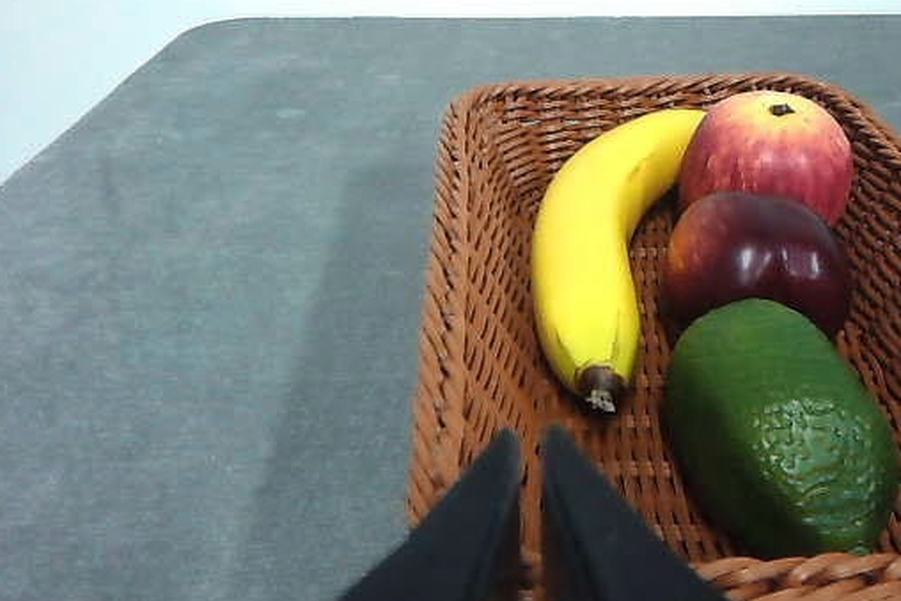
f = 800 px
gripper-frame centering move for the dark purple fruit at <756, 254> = 7 cm to the right and 2 cm down
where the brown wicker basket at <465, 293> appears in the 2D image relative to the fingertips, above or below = above
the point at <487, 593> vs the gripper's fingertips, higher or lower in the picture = lower
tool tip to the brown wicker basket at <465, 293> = 14 cm
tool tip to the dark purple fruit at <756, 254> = 17 cm
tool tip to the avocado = 11 cm
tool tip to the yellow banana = 17 cm
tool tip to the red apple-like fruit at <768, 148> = 22 cm
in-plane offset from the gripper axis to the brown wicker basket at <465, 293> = 2 cm to the left and 3 cm down
